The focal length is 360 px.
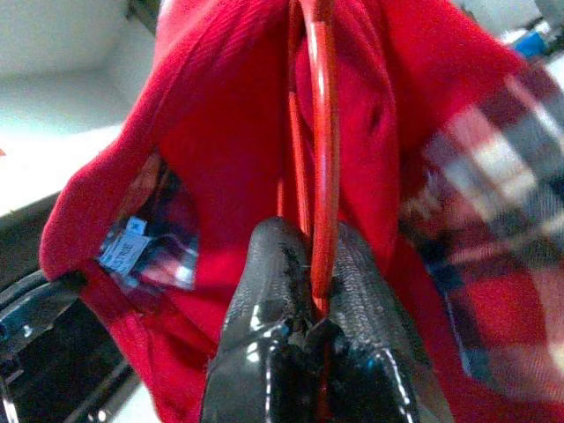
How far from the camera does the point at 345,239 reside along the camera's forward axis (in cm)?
7.4

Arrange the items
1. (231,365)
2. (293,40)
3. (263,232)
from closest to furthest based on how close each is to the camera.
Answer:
(231,365) → (263,232) → (293,40)

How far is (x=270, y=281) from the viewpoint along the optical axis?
2.52 inches

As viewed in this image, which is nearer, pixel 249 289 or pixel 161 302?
pixel 249 289

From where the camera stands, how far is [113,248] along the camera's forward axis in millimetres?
202

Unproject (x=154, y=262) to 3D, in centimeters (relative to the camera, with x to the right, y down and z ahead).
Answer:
(-7.2, 2.9, 20.3)

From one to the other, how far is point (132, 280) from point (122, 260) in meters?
0.013

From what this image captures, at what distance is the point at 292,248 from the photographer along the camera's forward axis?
0.073 meters

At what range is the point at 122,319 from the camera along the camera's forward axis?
0.214 meters

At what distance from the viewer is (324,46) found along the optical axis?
0.210ft

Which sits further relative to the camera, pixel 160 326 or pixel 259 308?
pixel 160 326

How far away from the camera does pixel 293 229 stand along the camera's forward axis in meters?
0.081

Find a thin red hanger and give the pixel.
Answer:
(323, 132)

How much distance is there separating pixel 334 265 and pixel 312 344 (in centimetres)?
1.6

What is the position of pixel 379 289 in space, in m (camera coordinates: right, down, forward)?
(0.017, 0.014, 0.065)

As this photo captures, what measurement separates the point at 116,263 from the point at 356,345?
0.181 metres

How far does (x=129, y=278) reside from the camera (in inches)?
8.19
